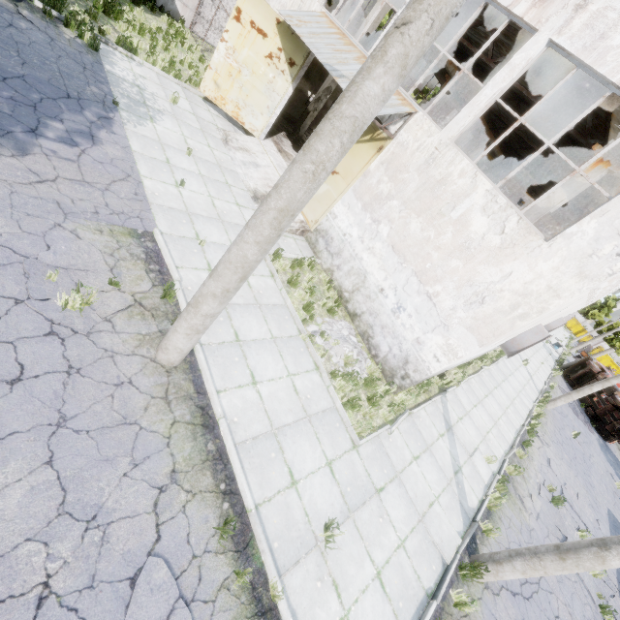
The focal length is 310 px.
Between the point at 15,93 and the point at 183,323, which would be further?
the point at 15,93

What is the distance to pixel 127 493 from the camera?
407 cm

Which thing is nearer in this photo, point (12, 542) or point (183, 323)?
point (12, 542)

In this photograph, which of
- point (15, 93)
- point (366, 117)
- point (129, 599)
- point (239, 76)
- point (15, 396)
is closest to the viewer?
point (366, 117)

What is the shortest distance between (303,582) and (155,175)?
946 centimetres

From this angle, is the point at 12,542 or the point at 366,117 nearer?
the point at 366,117

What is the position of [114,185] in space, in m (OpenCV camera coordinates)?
(-4.50, -2.87, 7.14)

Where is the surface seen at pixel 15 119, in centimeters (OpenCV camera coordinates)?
(-611, -396, 645)

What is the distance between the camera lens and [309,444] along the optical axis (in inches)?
251

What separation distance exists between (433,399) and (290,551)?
730cm

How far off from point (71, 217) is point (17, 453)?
4301mm

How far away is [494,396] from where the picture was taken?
49.2 feet

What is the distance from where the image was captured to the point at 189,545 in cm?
416

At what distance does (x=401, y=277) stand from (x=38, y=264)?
8298 mm

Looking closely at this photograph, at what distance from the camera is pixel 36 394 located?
4.06 m

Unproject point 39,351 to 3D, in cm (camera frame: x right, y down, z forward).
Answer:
(-381, 58, 436)

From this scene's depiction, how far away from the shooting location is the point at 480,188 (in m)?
7.86

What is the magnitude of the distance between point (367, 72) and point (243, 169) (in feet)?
33.4

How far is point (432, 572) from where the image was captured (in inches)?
255

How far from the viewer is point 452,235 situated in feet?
27.2

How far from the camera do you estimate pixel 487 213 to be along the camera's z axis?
7.76 metres

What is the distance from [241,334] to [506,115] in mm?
29809

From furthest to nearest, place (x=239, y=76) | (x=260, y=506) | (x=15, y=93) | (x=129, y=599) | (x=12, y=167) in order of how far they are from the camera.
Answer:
(x=239, y=76)
(x=15, y=93)
(x=12, y=167)
(x=260, y=506)
(x=129, y=599)
